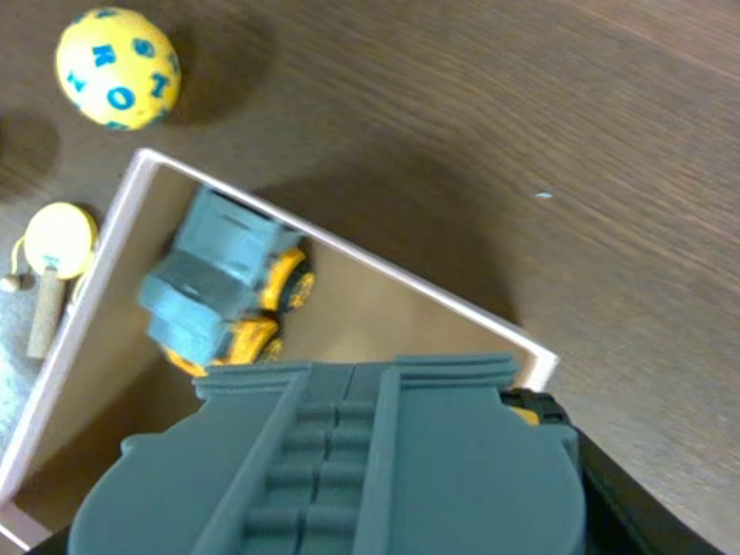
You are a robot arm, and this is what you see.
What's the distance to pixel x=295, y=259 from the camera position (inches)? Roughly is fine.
11 inches

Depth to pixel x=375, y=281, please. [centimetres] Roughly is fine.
29 centimetres

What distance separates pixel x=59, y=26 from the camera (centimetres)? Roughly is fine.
34 centimetres

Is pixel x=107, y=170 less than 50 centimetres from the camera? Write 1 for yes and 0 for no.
1

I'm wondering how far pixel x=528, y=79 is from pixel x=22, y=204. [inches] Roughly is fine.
14 inches

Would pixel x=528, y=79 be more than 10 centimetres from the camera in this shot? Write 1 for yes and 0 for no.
1

